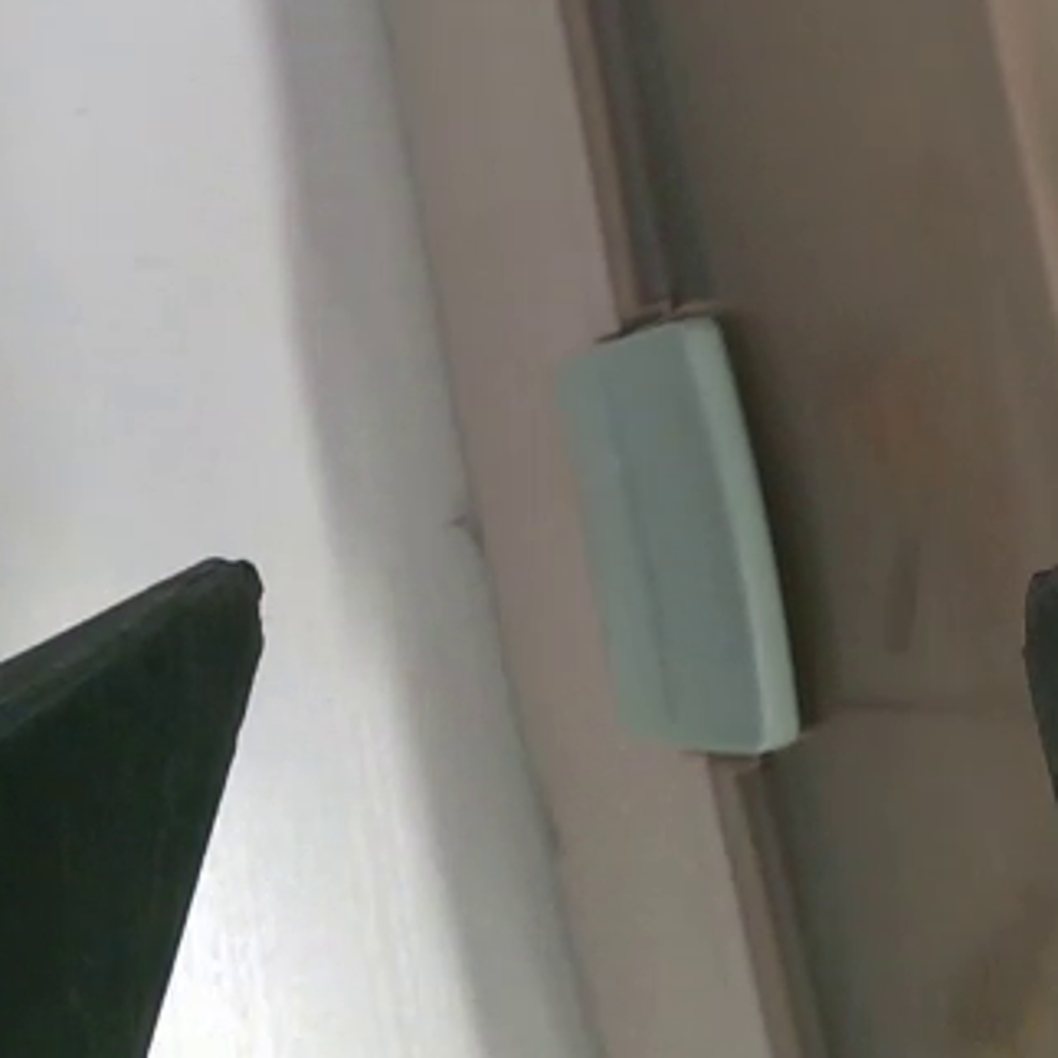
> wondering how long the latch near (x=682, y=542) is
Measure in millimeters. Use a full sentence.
The overall length of the latch near (x=682, y=542) works out to 93 mm.
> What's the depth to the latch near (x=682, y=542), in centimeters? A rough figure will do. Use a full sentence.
The latch near (x=682, y=542) sits 27 cm from the camera.
